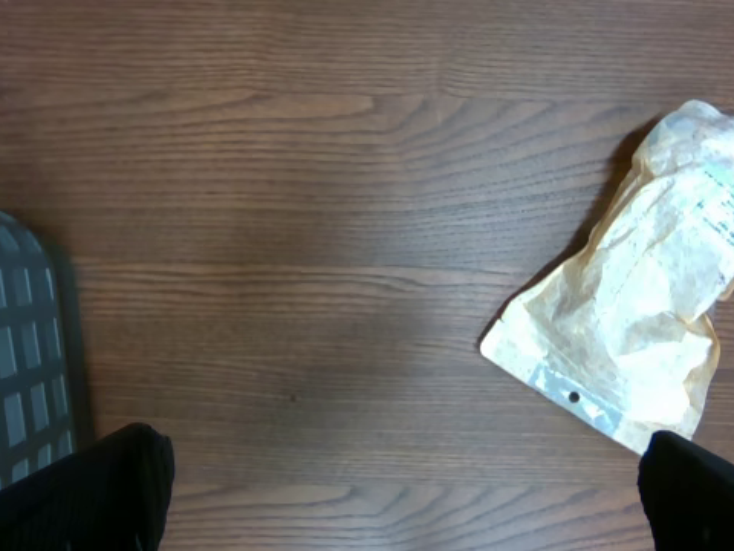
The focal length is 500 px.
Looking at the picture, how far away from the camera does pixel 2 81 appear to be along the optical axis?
369 mm

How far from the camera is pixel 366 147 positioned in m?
0.359

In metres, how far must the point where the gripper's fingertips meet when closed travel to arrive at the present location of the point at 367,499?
0.303

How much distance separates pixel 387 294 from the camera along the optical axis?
0.362 meters

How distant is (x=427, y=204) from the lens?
1.176 feet

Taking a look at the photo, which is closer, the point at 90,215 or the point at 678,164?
the point at 678,164

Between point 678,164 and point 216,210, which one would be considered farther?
point 216,210

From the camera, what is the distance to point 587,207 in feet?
1.159

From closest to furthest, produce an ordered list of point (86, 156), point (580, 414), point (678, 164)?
point (678, 164) → point (580, 414) → point (86, 156)

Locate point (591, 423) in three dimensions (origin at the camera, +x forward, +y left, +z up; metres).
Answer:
(0.339, -0.158, -0.104)

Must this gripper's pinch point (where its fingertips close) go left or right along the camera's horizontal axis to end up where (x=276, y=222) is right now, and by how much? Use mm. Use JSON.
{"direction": "left", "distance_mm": 70}

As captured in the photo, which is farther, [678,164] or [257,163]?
[257,163]

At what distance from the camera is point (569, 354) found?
33.7 cm

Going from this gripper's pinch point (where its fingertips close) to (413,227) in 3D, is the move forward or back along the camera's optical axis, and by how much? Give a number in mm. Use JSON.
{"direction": "forward", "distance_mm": 264}

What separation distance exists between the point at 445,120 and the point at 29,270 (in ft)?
0.940

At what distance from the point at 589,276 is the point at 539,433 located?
12.4 cm

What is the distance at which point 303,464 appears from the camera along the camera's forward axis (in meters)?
0.369

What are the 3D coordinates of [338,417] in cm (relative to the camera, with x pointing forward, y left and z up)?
(36.6, 2.0, -10.4)

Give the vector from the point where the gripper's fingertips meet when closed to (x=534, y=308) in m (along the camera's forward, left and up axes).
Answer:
(0.253, -0.114, 0.010)

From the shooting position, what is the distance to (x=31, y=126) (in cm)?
36.9

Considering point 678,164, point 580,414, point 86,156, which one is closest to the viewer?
point 678,164

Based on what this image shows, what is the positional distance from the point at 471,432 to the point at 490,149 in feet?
0.682

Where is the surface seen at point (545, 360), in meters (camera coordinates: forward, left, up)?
(0.344, -0.127, -0.060)

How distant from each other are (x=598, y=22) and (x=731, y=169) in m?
0.143

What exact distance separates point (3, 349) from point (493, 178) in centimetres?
31.7

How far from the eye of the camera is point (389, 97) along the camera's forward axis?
35.7cm

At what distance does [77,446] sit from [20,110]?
0.241 metres
